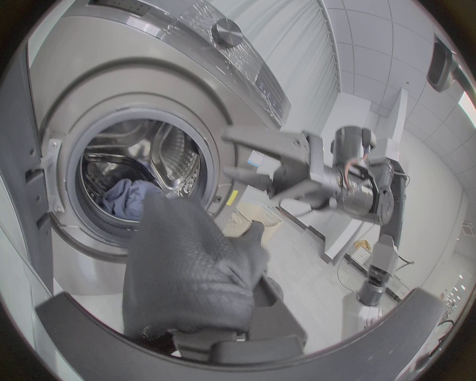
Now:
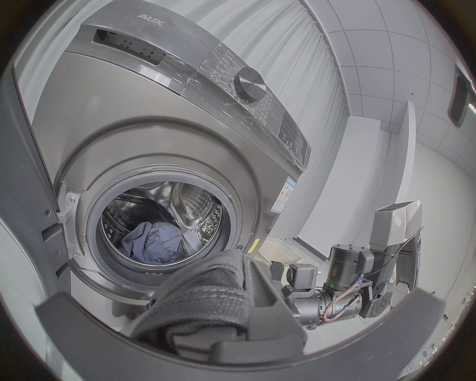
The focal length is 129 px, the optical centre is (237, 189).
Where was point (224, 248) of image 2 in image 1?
[202, 197]
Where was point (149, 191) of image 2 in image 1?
[129, 149]
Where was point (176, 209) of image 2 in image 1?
[156, 169]
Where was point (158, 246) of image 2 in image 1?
[139, 205]
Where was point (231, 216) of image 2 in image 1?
[208, 161]
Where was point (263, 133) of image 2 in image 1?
[239, 78]
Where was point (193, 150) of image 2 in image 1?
[170, 89]
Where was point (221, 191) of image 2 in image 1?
[196, 133]
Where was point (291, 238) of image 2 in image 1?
[274, 207]
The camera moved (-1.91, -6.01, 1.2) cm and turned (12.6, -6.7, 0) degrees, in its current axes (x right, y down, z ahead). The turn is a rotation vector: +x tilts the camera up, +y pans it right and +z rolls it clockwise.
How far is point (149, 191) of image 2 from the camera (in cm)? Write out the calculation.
Match in image 1: (129, 149)
Lens distortion: too large to triangulate
Depth ~ 41.5 cm
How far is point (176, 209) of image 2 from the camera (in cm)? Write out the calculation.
Match in image 1: (156, 169)
Lens distortion: too large to triangulate
Depth ~ 50.6 cm
